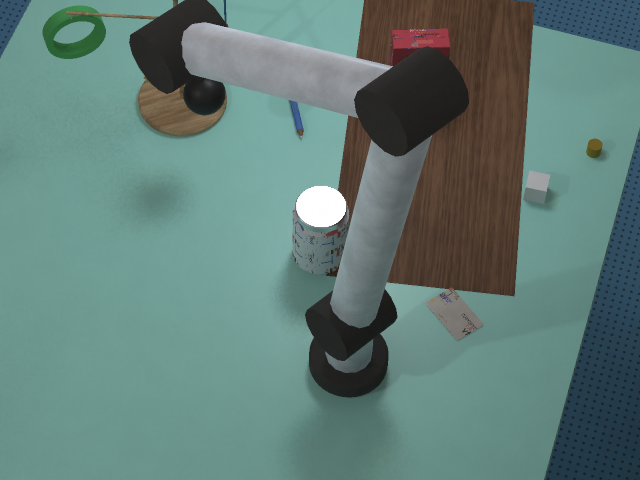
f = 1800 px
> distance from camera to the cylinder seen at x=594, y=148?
10.0 ft
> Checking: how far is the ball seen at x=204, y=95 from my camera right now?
9.4 ft
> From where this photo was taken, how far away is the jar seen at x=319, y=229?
9.2 ft
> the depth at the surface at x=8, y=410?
9.1 ft
